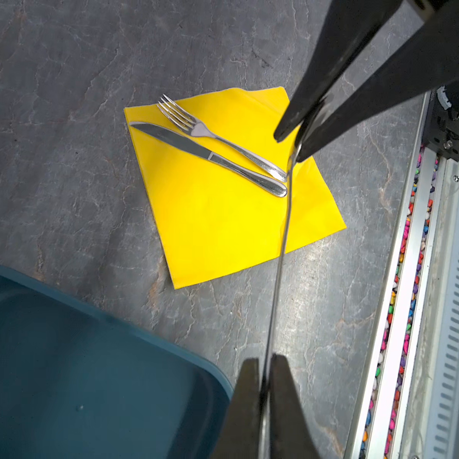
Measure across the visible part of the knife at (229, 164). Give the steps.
True size ≈ 18.4 cm
Edges: (137, 121), (286, 192)
Size in the image = √((286 - 137)² + (192 - 121)²) = 165 px
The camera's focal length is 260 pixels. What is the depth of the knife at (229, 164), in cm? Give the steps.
Depth = focal length × true size / size in the image = 260 × 18.4 / 165 = 29.0 cm
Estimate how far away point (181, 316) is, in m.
0.26
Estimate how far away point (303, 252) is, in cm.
30.6
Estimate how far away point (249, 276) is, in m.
0.28
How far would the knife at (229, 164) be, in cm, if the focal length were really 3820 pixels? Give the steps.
Depth = focal length × true size / size in the image = 3820 × 18.4 / 165 = 426.0 cm
